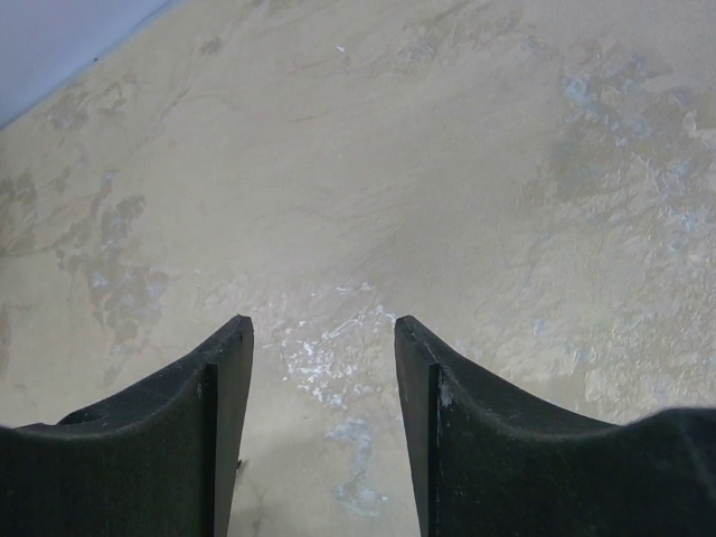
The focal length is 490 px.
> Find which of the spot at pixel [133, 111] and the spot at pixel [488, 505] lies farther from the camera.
spot at pixel [133, 111]
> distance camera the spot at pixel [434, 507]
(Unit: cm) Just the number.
9.7
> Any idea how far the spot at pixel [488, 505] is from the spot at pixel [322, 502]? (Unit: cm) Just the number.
27.6
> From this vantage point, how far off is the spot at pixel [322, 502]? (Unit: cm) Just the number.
31.1
